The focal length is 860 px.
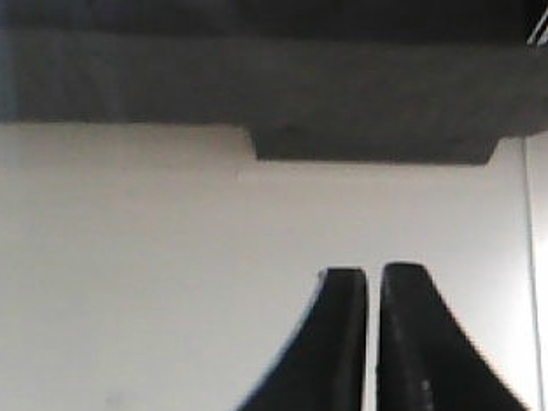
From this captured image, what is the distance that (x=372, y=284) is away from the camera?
109 mm

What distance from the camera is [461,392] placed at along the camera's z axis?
85mm

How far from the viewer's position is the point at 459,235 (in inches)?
125.76

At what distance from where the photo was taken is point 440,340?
95 millimetres

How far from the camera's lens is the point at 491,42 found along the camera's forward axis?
228.3cm

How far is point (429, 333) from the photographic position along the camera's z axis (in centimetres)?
9.6

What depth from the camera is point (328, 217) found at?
3.30 metres

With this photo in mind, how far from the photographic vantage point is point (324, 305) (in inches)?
4.08
